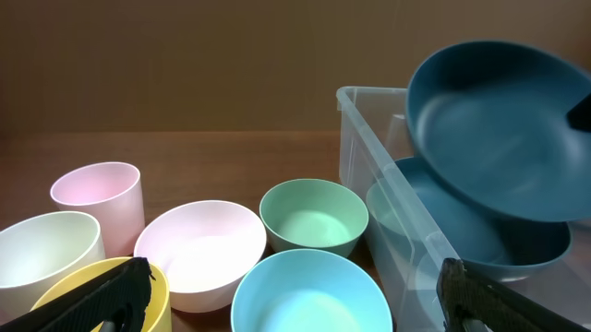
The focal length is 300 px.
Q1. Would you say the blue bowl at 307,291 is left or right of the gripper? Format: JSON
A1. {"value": "right"}

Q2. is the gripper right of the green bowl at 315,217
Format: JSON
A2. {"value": false}

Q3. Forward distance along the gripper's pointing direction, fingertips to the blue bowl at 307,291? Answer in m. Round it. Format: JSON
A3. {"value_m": 0.13}

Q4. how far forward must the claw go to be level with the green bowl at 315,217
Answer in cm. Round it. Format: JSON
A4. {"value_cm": 24}

